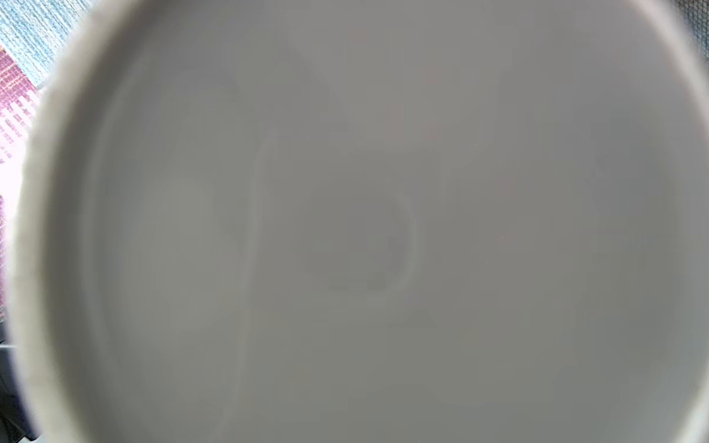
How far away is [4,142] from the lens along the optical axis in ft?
2.155

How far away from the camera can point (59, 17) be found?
65.2cm

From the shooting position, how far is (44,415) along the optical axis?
0.194 ft

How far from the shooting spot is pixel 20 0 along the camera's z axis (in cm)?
64.2

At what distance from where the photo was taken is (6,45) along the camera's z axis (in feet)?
2.114

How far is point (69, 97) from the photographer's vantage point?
0.204 feet

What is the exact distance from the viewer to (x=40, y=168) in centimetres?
6.3

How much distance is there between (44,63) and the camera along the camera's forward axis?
655mm
